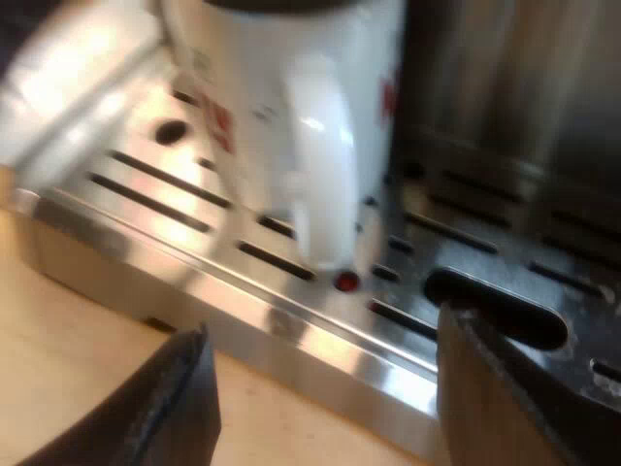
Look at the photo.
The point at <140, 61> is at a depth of 340 mm.
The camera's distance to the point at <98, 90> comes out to 324 mm.
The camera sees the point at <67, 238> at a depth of 270 mm.
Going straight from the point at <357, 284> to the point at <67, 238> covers 133 mm.
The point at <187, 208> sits 276 mm from the camera.
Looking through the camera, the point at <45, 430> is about 265 mm away.
